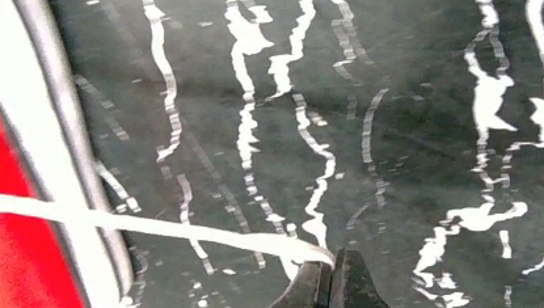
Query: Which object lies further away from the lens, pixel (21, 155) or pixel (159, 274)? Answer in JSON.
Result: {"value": "pixel (159, 274)"}
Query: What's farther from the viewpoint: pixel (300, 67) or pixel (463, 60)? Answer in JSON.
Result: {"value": "pixel (300, 67)"}
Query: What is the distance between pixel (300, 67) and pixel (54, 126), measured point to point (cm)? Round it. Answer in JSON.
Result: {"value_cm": 9}
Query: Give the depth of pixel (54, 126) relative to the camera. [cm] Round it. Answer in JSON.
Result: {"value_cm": 20}
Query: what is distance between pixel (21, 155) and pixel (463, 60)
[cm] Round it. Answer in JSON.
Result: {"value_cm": 14}
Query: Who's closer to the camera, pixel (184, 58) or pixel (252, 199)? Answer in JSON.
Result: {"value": "pixel (184, 58)"}
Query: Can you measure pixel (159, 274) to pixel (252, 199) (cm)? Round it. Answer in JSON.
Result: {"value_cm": 9}
